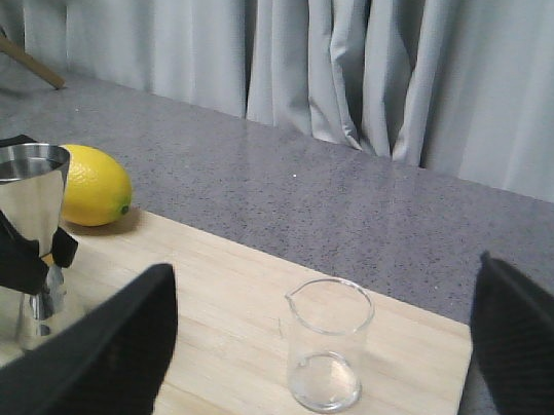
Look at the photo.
quick check: the lemon left or right of the tool tip left
How far forward must the end effector still travel before its fingertips draw level with the jigger, in centimeters? approx. 17.8 centimetres
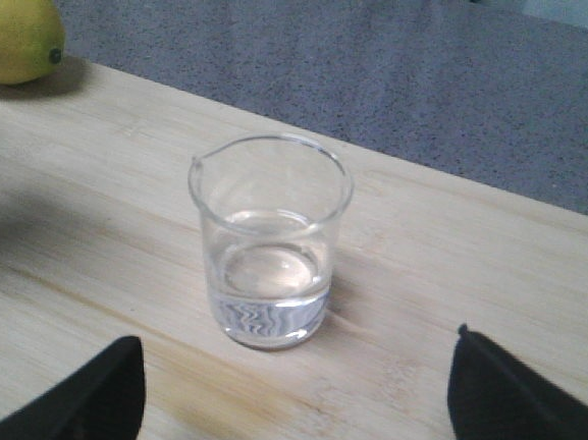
quick check: the lemon left or right of the tool tip left
How far forward must the end effector still travel before its fingertips draw level with the lemon, in centimeters? approx. 17.8 centimetres
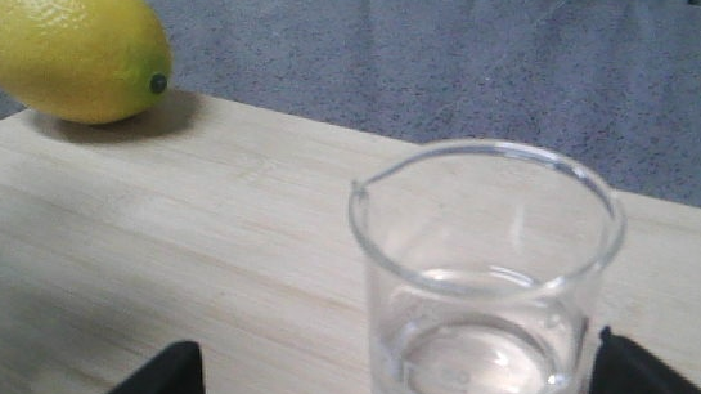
quick check: the lemon left or right of the tool tip left
How far forward must the end effector still travel before its fingertips draw level with the lemon, in centimeters? approx. 15.0 centimetres
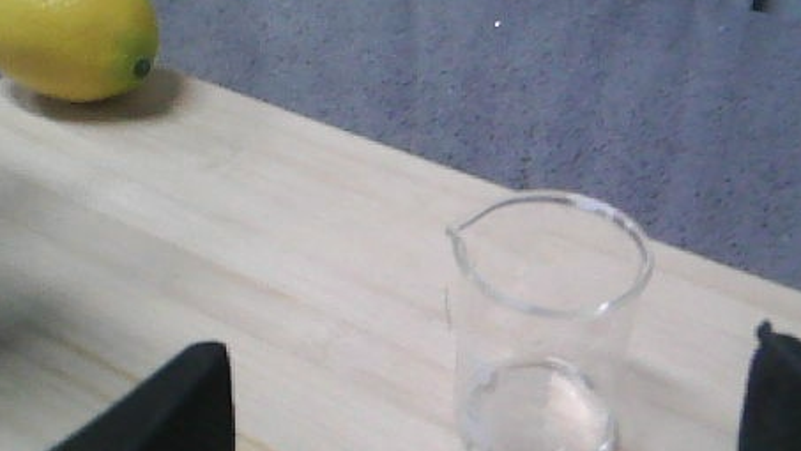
quick check: the lemon left or right of the tool tip left
How far forward must the end effector still travel before its fingertips draw level with the lemon, in centimeters? approx. 24.1 centimetres
